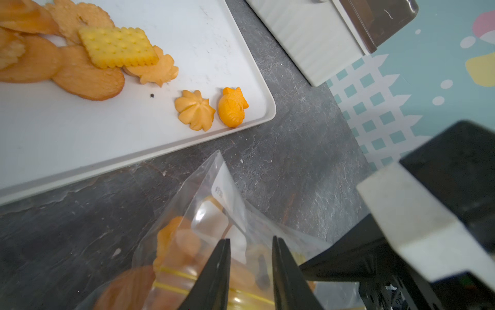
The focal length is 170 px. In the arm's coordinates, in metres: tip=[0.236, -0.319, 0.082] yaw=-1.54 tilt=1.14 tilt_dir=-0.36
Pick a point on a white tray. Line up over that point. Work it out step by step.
White tray: pixel (69, 138)
Going straight down, the gripper lands at: (196, 251)
Gap right in the picture ≈ -0.099 m
Gap up in the picture ≈ 0.060 m
Picture right, in the arm's axes = (cos(yaw), sin(yaw)) = (cos(-1.54), sin(-1.54)) = (0.031, -1.000)
Picture up, in the arm's axes = (-sin(yaw), cos(yaw)) = (1.000, 0.031)
Move = gap right × picture right + gap up × picture up = -0.099 × (0.031, -1.000) + 0.060 × (1.000, 0.031) = (0.057, 0.101) m
Target = tip + move = (0.236, -0.319) + (0.057, 0.101) = (0.293, -0.218) m
Length of the move = √(0.057² + 0.101²) = 0.116 m
Lined up before the move (within 0.02 m)? 0.116 ≥ 0.02, so no
